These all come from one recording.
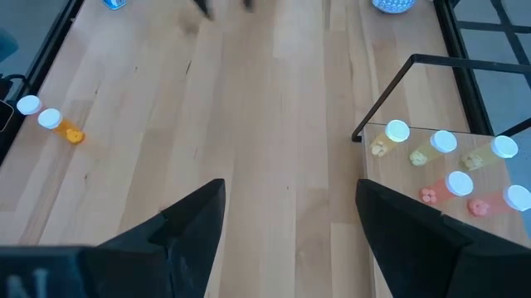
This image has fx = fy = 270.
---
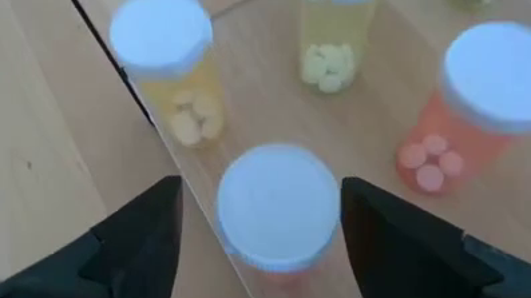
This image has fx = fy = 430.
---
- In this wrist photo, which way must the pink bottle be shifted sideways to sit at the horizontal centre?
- Left.
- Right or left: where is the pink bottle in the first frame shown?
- Right.
